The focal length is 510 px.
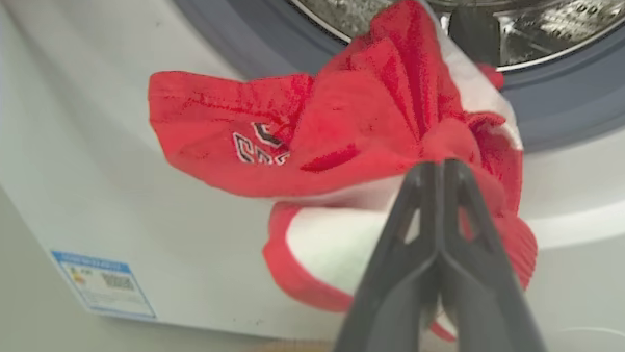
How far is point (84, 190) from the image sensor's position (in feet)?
1.429

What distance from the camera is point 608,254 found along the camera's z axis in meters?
0.348

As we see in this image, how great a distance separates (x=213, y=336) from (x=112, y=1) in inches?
14.82

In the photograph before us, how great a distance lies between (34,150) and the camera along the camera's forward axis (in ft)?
1.353

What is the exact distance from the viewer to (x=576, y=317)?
0.425 m

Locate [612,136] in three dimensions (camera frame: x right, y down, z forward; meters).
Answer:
(0.192, -0.024, 0.297)

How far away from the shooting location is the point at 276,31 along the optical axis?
337mm

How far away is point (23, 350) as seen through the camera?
590mm

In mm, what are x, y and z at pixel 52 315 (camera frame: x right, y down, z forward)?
(-261, 142, 616)

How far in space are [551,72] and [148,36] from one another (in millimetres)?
265

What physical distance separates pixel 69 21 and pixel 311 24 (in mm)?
149

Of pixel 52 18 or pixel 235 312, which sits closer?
pixel 52 18

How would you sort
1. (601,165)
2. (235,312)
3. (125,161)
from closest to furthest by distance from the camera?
(601,165) → (125,161) → (235,312)

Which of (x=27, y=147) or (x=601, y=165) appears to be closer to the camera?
(x=601, y=165)

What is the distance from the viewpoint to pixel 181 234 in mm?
452

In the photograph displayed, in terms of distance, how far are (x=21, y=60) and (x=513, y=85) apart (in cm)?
31.2

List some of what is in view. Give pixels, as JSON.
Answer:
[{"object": "red garment", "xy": [370, 107]}]

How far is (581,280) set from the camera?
380 mm
